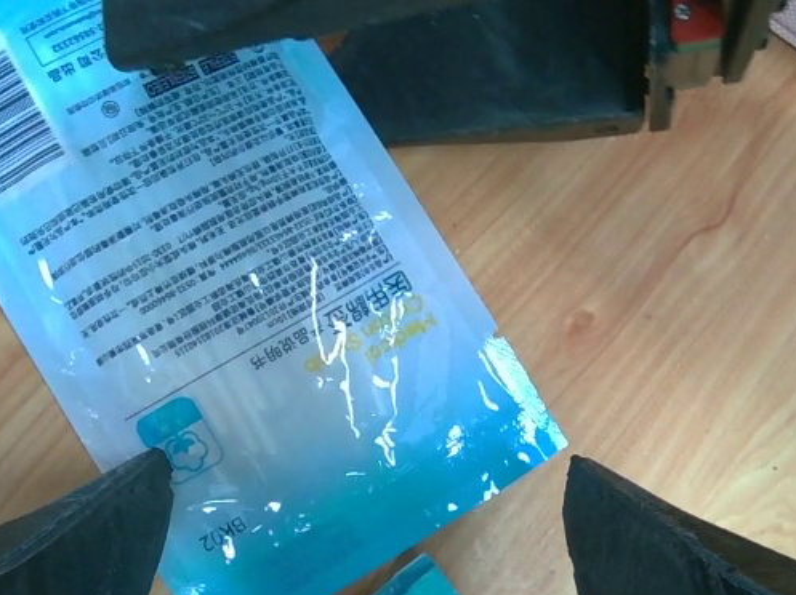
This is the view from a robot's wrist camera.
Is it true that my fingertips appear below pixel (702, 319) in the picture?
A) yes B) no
A

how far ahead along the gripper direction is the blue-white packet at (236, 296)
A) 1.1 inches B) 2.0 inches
A

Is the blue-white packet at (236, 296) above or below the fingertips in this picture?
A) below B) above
B

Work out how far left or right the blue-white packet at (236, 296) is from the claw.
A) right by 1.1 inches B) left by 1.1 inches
B

